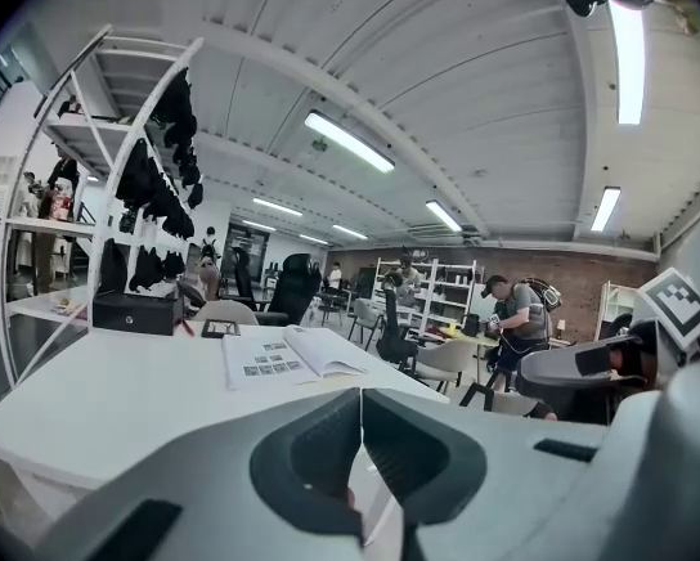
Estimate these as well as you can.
Where along the depth axis is the book, counting from the camera in feet? Answer: About 1.5 feet.
What's the spatial distance between pixel (375, 260) and pixel (282, 130) in feet? Answer: About 11.6 feet.
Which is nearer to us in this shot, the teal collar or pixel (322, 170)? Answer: No teal collar in this image.
